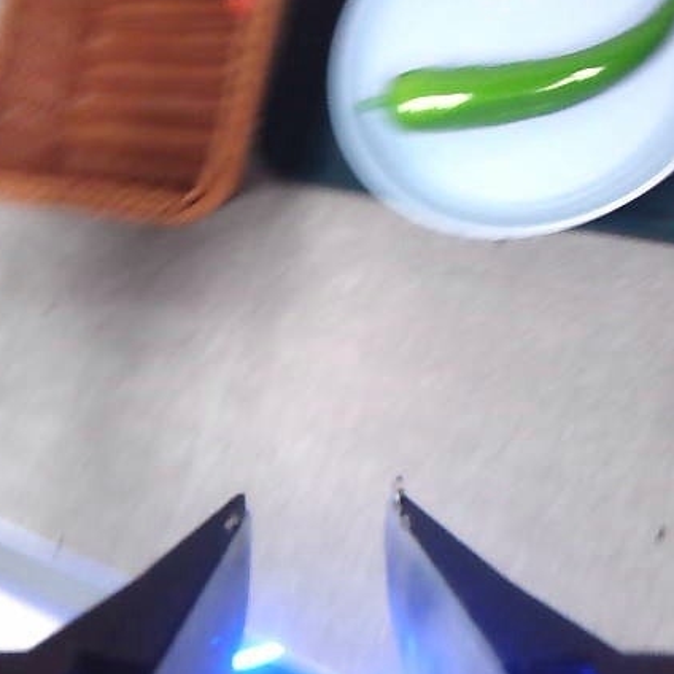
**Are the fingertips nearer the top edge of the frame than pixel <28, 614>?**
Yes.

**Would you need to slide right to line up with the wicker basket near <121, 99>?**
no

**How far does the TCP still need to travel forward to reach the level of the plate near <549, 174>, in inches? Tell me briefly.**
It's 11.1 inches.

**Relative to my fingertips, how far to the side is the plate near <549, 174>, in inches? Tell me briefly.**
Estimate: 4.7 inches right.

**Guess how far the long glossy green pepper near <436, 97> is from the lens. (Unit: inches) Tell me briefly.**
Around 14.5 inches.

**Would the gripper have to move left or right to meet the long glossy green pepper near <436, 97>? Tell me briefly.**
Pretty sure it's right.

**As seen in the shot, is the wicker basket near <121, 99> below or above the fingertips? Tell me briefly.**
In the shot, the wicker basket near <121, 99> is above the fingertips.

